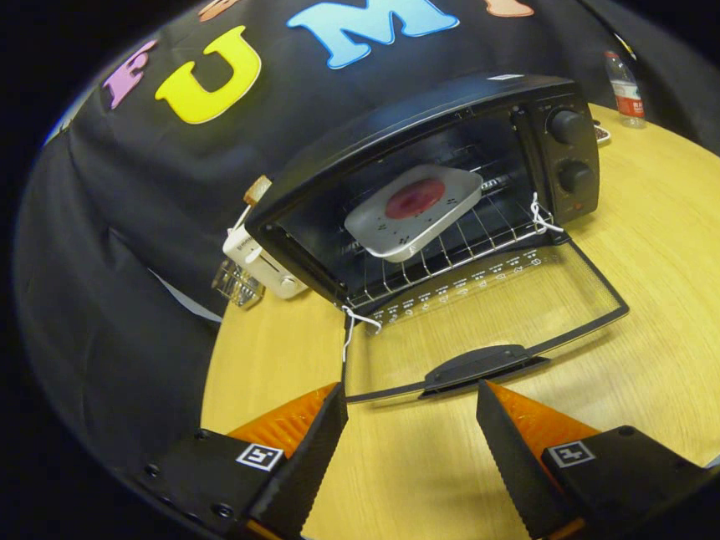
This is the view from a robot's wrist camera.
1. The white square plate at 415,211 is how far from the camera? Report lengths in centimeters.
about 28 cm
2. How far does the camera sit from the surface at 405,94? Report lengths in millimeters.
about 483 mm
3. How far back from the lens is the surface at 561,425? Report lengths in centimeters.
about 7 cm
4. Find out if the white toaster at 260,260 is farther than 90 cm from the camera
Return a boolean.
false
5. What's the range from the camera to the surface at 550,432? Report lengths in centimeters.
about 6 cm
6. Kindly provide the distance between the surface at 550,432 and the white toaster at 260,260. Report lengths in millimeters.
about 387 mm
